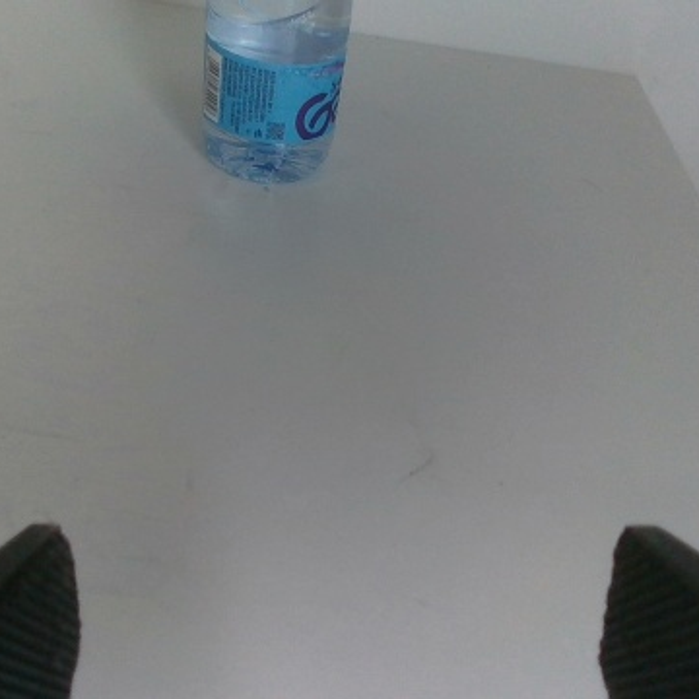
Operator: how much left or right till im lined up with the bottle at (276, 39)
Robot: Left: 1.7 centimeters
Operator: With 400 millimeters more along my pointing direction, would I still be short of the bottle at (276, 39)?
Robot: No
